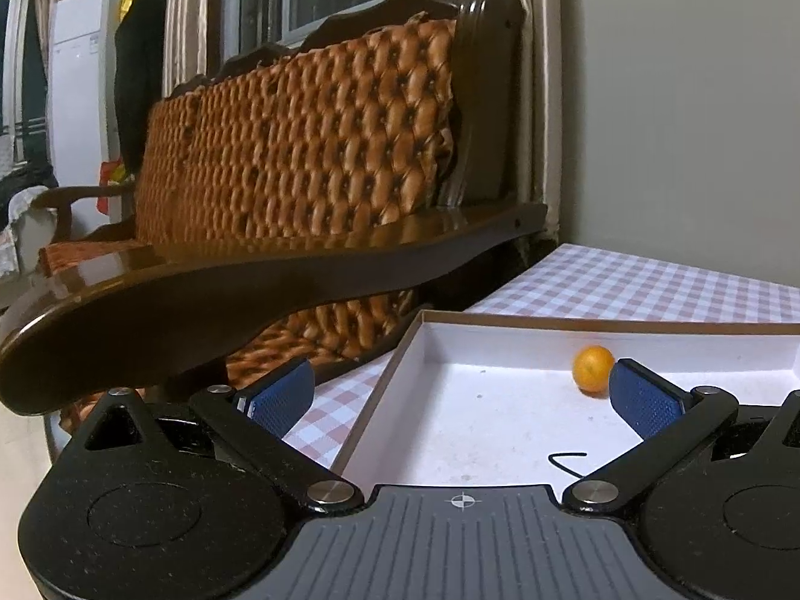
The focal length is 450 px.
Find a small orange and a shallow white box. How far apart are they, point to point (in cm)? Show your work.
Small orange: at (592, 363), depth: about 30.2 cm
Shallow white box: at (475, 398), depth: about 30.5 cm
Offset across the image: about 8.6 cm
Depth offset = 30.5 - 30.2 = 0.3 cm
Total distance = sqrt(offset across the image^2 + depth offset^2) = sqrt(8.6^2 + 0.3^2) = 8.6 cm
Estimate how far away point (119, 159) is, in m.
1.705
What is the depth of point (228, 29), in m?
1.510
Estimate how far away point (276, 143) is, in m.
0.825
